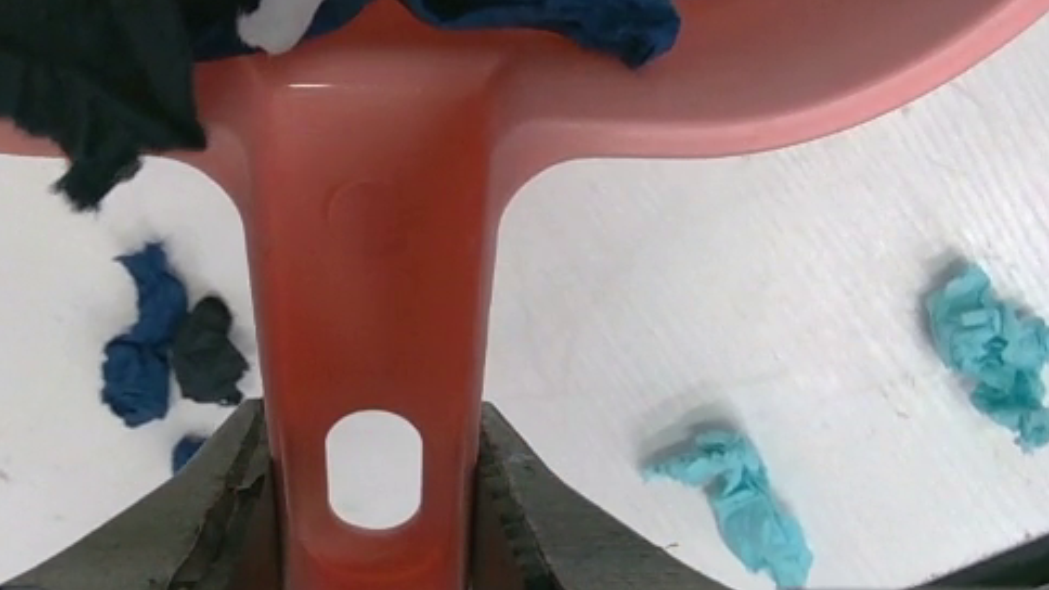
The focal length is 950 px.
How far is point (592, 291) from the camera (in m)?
0.385
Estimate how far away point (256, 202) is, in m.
0.102
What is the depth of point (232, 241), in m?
0.424
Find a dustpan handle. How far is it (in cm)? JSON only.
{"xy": [367, 209], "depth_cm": 10.1}
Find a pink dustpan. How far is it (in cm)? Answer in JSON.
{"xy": [386, 129], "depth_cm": 9.7}
